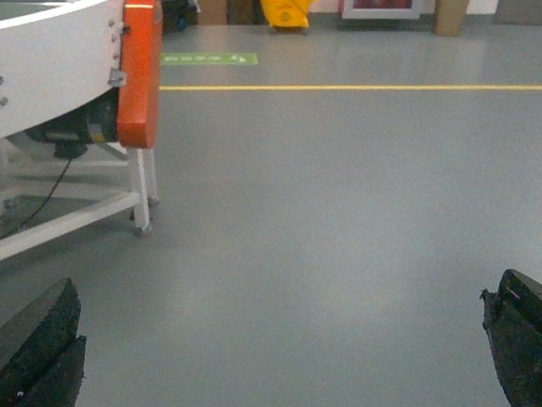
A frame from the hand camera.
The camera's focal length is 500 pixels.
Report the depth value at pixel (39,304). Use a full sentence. Along the camera's viewing axis, pixel (39,304) is 8.4 centimetres out.
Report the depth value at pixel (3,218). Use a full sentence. Along the camera's viewing axis, pixel (3,218) is 176.7 centimetres out.
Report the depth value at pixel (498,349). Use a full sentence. Along the camera's viewing axis, pixel (498,349) is 12.0 centimetres out.
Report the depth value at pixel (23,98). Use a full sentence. Along the camera's viewing axis, pixel (23,98) is 106.6 centimetres out.
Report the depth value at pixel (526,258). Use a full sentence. Along the camera's viewing axis, pixel (526,258) is 177.4 centimetres out.
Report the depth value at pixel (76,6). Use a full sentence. Along the camera's viewing axis, pixel (76,6) is 115.0 centimetres out.
